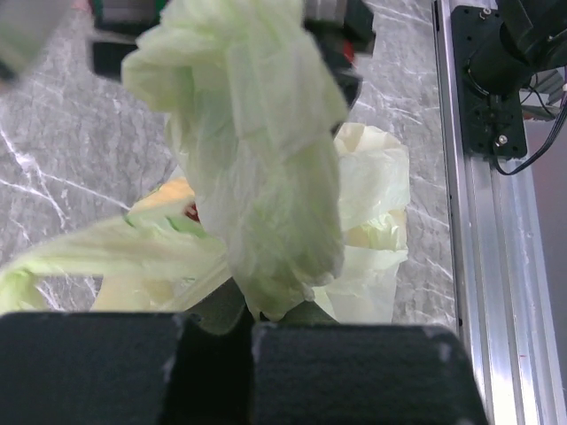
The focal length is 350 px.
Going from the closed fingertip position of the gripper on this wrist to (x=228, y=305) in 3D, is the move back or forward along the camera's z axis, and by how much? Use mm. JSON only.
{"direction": "back", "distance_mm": 65}

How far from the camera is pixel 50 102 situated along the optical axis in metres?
0.353

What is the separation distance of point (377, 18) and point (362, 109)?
13.1 centimetres

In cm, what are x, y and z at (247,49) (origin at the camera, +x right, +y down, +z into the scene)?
(-0.7, -3.5, 7.2)

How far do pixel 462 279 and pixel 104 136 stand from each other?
389 millimetres

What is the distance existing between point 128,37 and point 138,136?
0.889 ft

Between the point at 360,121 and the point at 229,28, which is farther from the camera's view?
the point at 360,121

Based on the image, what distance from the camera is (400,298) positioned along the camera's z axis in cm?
33.5

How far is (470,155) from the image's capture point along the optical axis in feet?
1.248

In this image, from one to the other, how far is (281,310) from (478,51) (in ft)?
1.376

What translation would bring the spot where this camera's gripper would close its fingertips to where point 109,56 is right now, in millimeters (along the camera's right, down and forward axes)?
(-47, -66, -44)

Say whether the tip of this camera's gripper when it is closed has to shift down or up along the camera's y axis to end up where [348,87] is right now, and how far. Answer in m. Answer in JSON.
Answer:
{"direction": "up", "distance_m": 0.077}

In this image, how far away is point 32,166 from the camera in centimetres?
33.5

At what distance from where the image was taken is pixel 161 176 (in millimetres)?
344

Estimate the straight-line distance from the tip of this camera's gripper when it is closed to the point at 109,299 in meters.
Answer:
0.177

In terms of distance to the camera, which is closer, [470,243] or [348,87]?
[348,87]

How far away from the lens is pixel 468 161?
379 mm

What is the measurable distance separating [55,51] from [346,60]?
0.368 m

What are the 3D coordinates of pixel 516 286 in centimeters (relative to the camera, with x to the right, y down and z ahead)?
(23.7, 7.3, 34.8)

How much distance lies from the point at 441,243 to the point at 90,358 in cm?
36.9

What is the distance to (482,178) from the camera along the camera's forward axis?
37.6cm

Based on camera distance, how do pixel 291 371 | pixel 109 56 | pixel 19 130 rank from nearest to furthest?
pixel 291 371 < pixel 109 56 < pixel 19 130

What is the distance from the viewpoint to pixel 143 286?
262mm

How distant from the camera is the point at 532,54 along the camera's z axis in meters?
0.310

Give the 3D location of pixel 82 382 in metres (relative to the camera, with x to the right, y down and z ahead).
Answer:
(-0.017, 0.015, 0.030)

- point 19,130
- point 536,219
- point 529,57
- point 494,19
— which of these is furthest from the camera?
point 494,19

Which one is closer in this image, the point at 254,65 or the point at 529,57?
the point at 254,65
